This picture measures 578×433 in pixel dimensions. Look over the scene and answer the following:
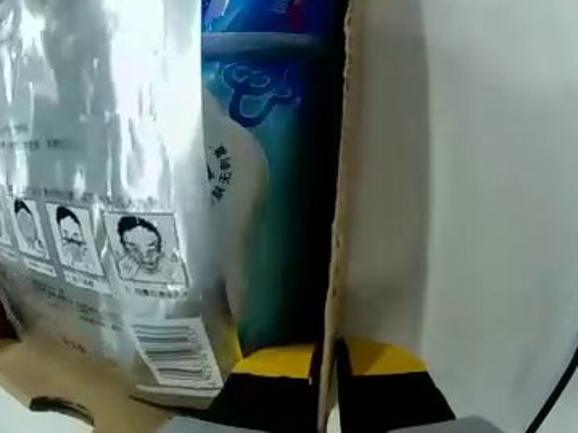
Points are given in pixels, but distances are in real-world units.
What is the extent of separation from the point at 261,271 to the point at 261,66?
0.071 metres

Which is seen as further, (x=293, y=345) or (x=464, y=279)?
(x=464, y=279)

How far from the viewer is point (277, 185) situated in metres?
0.106

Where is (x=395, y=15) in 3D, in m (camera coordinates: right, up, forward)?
(0.058, 0.113, 0.161)

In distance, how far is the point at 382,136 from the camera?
0.496 feet

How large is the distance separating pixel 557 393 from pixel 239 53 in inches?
8.19

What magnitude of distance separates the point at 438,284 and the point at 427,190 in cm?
4.2

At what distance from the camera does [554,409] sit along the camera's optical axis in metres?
0.106

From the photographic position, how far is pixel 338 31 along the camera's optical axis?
11.8 centimetres

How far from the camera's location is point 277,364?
3.49 inches

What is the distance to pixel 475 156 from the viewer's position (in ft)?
0.454

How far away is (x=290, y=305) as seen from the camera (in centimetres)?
10.8

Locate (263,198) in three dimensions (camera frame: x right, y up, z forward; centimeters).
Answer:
(-0.8, 0.5, 10.3)

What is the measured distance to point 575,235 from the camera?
11.9 cm

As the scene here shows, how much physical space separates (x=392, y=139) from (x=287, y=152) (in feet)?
0.215

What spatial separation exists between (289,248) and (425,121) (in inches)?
3.68

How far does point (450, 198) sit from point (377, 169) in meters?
0.036

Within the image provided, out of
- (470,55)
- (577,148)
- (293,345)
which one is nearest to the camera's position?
(293,345)

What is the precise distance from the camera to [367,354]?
0.294 ft

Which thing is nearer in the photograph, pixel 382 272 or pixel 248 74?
pixel 248 74

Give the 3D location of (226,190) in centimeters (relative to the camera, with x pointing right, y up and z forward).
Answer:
(-1.9, 0.7, 9.9)

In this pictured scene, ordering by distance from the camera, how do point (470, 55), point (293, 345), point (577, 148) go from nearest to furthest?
1. point (293, 345)
2. point (577, 148)
3. point (470, 55)

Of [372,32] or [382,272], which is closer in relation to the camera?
[382,272]
